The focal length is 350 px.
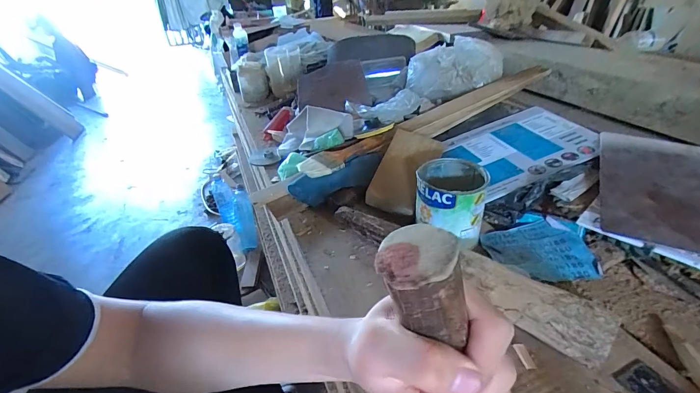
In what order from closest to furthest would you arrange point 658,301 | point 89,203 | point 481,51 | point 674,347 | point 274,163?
point 674,347, point 658,301, point 274,163, point 481,51, point 89,203

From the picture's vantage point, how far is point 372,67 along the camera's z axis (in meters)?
1.086

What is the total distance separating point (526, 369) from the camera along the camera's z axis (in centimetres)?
36.2

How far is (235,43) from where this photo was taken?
5.146 ft

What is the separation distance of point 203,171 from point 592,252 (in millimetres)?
2192

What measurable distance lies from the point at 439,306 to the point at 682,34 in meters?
2.000

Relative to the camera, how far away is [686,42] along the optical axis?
1.479m

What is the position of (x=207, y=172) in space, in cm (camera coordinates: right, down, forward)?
(-91.5, -15.7, 223.0)

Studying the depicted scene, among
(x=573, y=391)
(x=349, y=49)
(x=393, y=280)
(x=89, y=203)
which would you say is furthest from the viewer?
(x=89, y=203)

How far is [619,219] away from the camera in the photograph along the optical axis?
1.496 ft

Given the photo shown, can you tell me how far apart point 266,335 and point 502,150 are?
22.33 inches

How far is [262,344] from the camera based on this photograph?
26.0cm

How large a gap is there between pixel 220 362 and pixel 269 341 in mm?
49

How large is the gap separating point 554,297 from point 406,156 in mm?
332

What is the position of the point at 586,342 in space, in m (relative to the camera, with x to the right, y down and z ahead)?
(0.238, 0.147, 0.348)

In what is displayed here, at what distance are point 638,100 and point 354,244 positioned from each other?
818 mm

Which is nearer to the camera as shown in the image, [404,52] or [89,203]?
[404,52]

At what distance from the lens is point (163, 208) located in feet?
6.279

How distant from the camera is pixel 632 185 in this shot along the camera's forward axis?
0.508 m

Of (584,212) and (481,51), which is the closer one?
(584,212)

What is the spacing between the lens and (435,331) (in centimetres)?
15.5

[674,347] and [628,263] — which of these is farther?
[628,263]

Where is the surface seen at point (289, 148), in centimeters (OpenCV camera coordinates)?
(-14.0, -11.1, 80.6)
